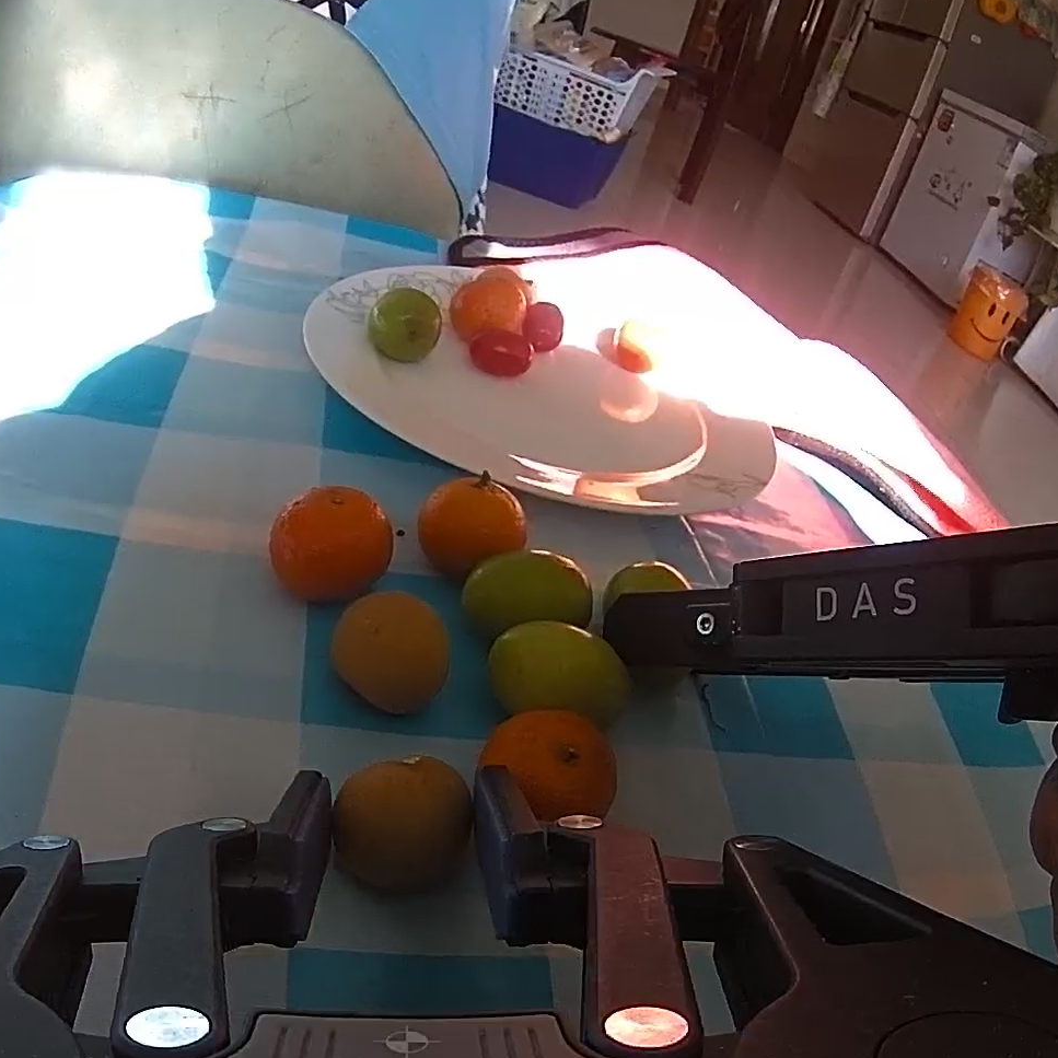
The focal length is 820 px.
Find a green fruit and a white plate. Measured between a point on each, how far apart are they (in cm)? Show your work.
Green fruit: at (532, 584), depth: about 21.1 cm
White plate: at (581, 431), depth: about 31.1 cm
Difference across the image: about 7.0 cm
Depth difference = 31.1 - 21.1 = 10.0 cm
Total distance = sqrt(difference across the image^2 + depth difference^2) = sqrt(7.0^2 + 10.0^2) = 12.2 cm
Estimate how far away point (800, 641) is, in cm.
13.9
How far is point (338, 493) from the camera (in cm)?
21.8
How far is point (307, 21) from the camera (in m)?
0.38
